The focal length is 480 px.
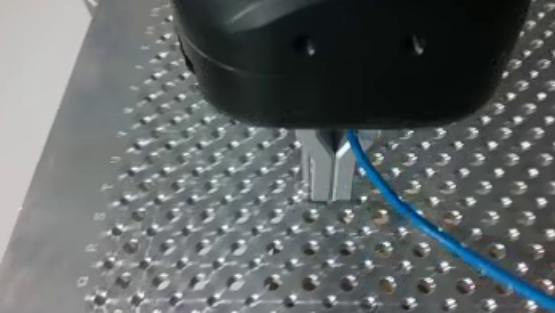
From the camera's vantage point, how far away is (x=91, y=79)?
352mm

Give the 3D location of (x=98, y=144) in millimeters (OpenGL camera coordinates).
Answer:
(-115, 8, -319)

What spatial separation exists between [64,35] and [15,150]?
11.8cm

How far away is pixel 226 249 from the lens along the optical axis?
0.890 ft

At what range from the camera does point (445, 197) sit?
0.28m

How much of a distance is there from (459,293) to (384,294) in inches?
1.52

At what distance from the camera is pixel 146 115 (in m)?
0.33

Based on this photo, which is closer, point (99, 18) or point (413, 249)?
point (413, 249)

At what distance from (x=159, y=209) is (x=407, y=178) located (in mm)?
148

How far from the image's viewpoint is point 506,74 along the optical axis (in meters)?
0.33

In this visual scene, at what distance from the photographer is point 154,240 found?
278mm

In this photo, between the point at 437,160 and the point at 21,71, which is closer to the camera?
the point at 437,160

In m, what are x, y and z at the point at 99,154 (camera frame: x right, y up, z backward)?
(-0.112, 0.001, -0.314)

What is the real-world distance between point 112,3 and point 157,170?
0.557 feet

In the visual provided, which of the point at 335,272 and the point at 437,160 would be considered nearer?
the point at 335,272

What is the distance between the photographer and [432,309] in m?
0.24

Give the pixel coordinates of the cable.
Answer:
(448, 248)

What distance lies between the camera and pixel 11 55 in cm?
40.4
